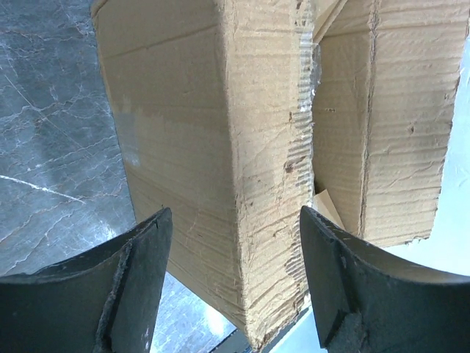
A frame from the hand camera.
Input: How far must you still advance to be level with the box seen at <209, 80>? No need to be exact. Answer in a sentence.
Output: The along-axis distance from the fingertips to the box seen at <209, 80> works out to 4 centimeters.
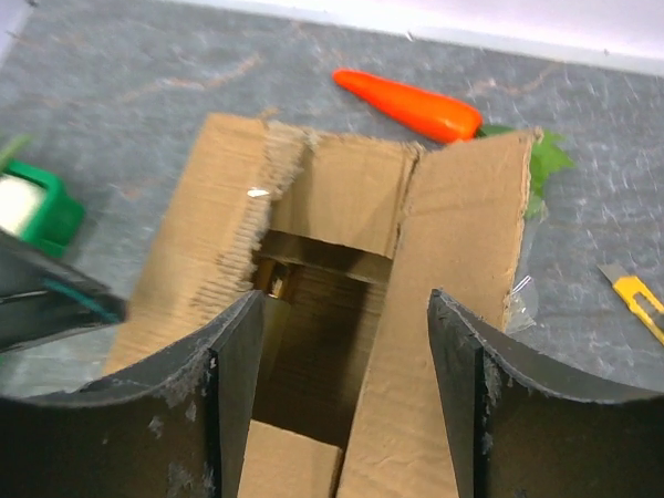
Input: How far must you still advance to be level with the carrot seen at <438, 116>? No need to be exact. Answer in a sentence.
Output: The along-axis distance from the fingertips to the carrot seen at <438, 116> works out to 29 centimeters.
